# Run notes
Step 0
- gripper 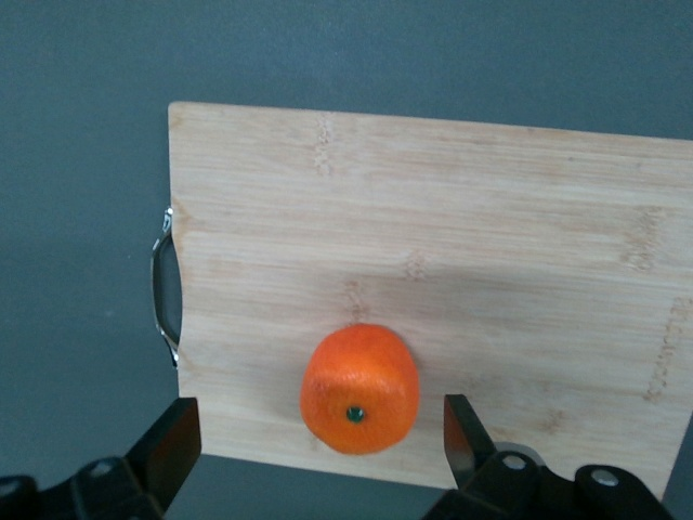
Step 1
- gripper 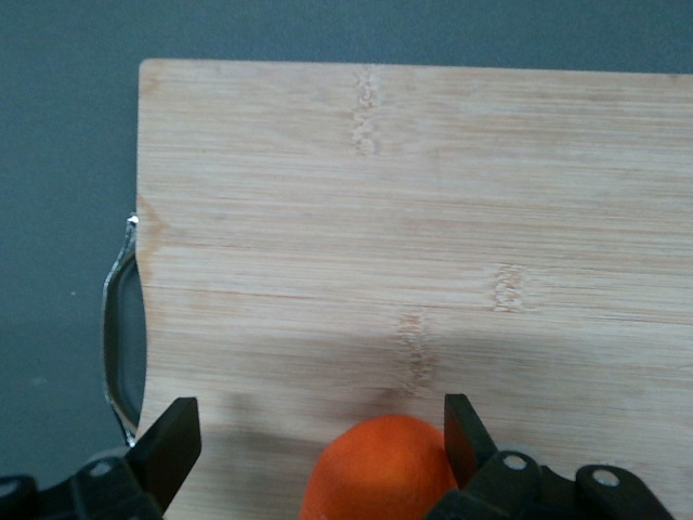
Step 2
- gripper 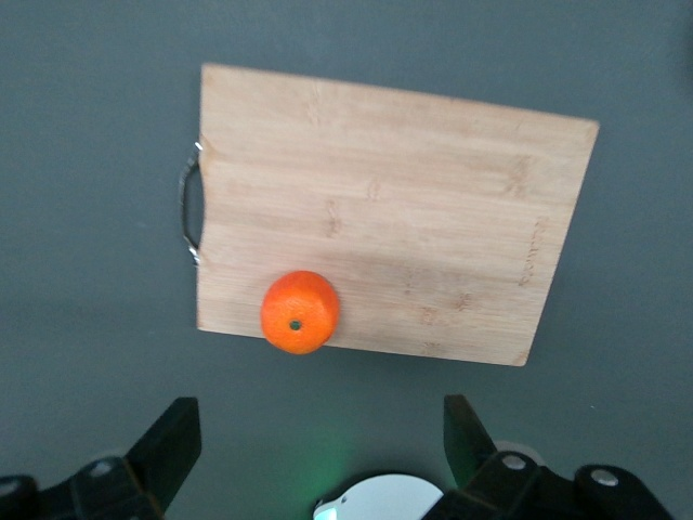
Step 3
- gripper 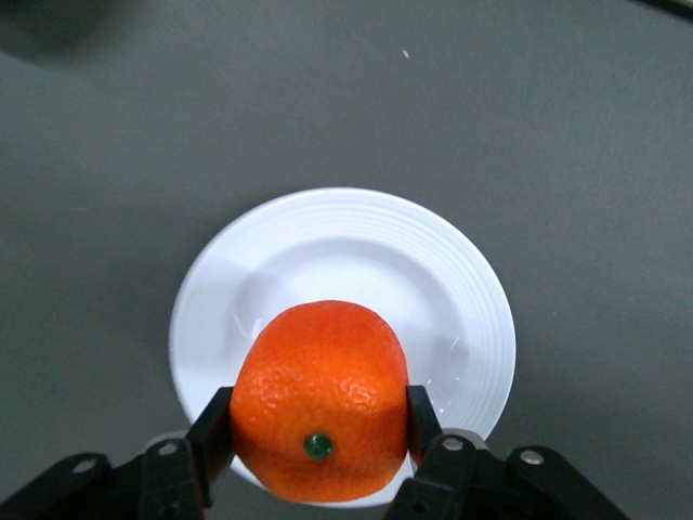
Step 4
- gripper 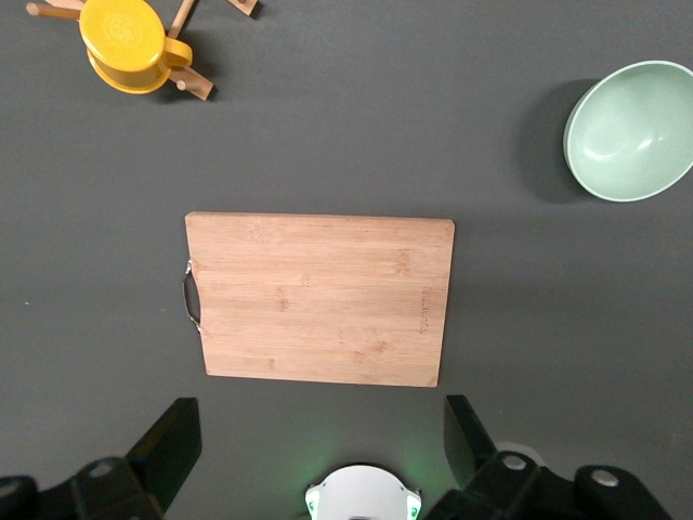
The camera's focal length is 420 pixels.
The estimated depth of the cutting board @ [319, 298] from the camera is 54.8 cm.
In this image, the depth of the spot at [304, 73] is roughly 46.4 cm.
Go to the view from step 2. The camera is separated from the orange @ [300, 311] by 34.8 cm.
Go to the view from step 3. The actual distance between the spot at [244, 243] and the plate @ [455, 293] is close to 14.1 cm.
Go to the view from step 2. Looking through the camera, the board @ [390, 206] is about 37.1 cm away.
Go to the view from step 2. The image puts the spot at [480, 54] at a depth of 34.3 cm.
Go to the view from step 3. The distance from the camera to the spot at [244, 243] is 26.8 cm.
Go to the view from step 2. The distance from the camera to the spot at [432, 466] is 47.5 cm.
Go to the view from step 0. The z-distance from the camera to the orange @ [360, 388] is 21.9 cm.
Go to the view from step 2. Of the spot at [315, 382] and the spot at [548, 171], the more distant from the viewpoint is the spot at [315, 382].
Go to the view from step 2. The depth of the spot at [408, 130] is 35.0 cm.
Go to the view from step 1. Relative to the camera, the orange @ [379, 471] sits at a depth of 13.7 cm.
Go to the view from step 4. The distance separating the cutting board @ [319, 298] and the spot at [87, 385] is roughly 40.4 cm.
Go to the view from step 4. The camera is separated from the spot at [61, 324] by 60.5 cm.
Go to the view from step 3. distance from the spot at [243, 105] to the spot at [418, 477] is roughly 24.9 cm
